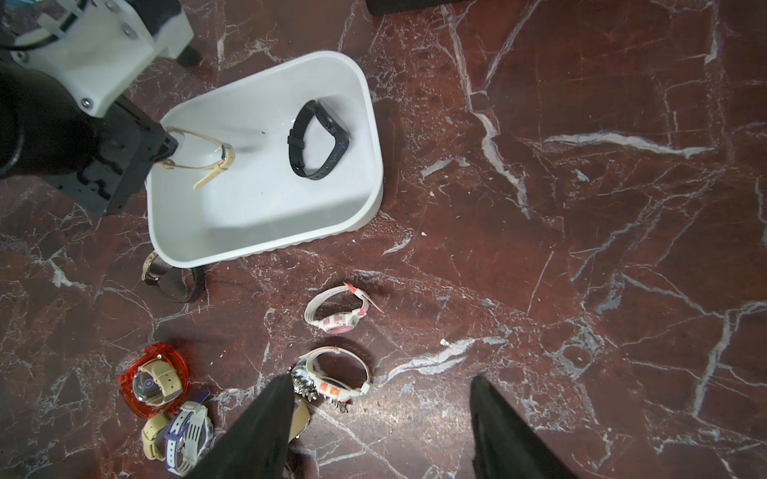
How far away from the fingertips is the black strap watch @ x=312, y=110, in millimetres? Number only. 275
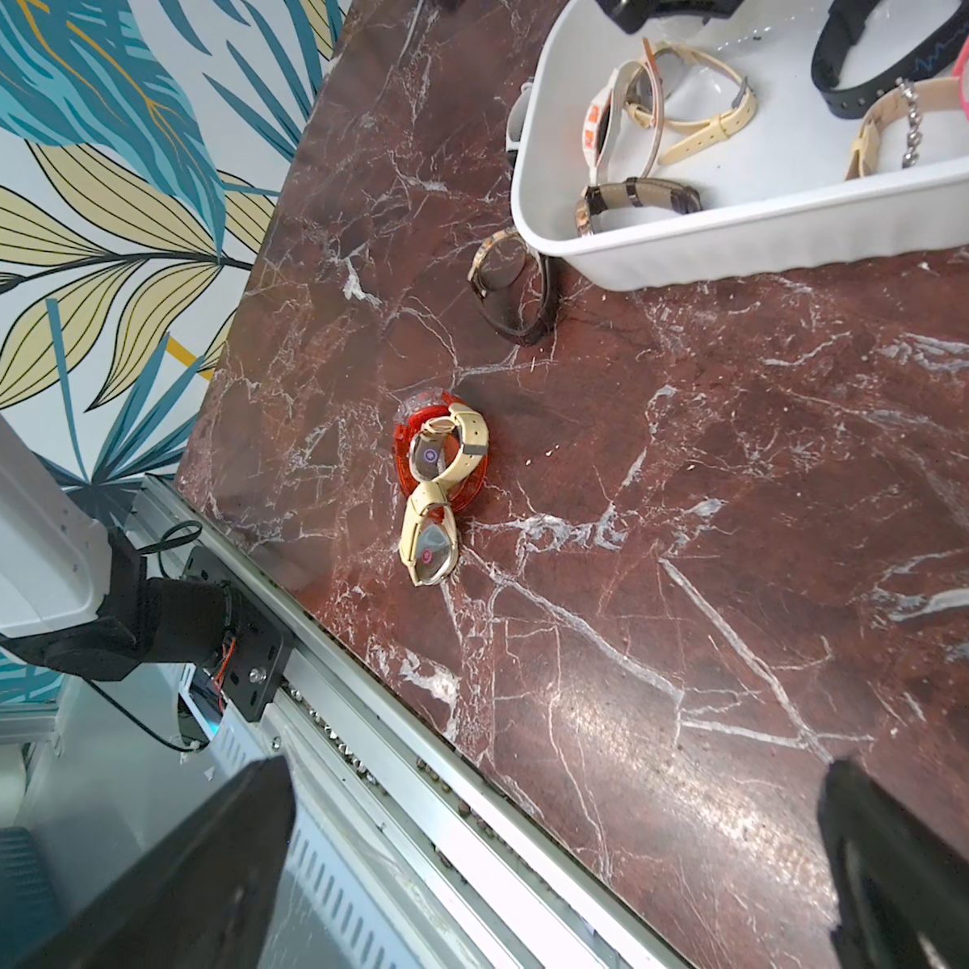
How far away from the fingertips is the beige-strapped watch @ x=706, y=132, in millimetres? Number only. 320
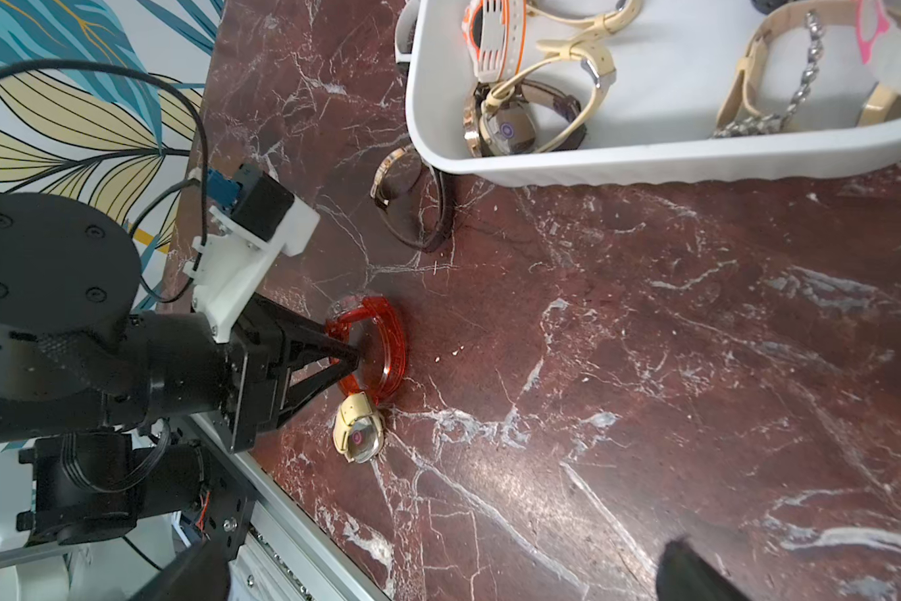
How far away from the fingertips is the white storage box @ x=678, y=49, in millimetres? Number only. 255
